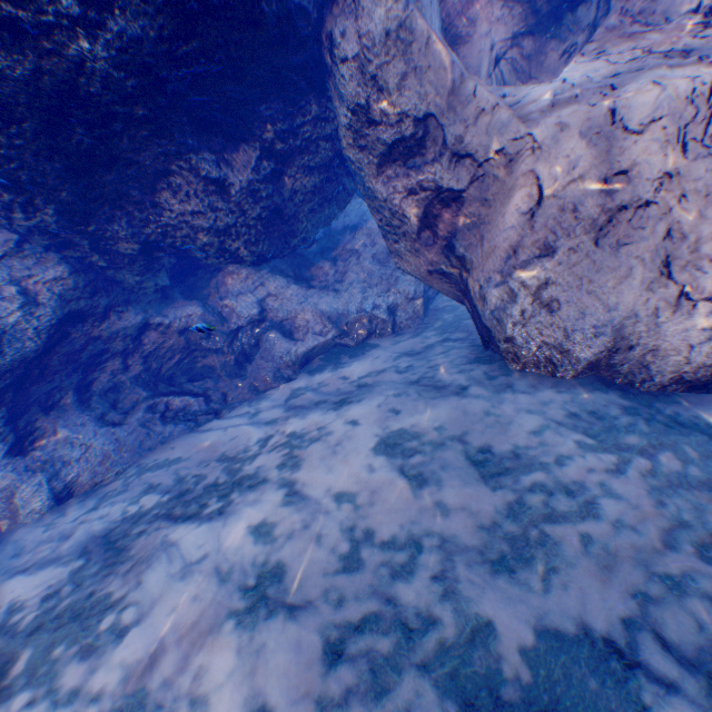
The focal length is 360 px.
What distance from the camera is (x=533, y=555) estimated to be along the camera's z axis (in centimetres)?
237

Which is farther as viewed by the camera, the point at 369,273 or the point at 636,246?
the point at 369,273

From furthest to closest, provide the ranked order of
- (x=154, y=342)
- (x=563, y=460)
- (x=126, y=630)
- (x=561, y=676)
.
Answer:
(x=154, y=342)
(x=563, y=460)
(x=126, y=630)
(x=561, y=676)

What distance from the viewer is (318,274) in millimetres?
7039

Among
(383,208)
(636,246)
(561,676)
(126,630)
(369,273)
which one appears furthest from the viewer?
(369,273)

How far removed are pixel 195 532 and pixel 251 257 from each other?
151 inches

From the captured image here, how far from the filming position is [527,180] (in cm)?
373

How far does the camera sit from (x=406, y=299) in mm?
6512

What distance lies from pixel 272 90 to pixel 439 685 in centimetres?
564

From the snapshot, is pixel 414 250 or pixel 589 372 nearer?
pixel 589 372

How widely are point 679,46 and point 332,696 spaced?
595cm

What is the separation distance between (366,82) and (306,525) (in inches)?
177

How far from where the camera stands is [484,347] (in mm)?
4551

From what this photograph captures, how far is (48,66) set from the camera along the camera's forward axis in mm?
2869

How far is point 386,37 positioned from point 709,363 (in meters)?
4.47

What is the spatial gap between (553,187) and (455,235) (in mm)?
1175

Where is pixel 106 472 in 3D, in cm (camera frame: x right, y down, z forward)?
(-334, 156, 477)

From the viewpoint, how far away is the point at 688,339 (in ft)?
10.9

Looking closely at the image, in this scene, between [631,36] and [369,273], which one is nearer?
[631,36]

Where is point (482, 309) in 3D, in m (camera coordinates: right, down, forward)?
(1.44, -0.53, 4.05)

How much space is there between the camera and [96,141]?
11.7ft

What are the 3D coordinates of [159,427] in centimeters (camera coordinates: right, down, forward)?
(-295, 108, 535)

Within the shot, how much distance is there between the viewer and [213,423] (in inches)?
211
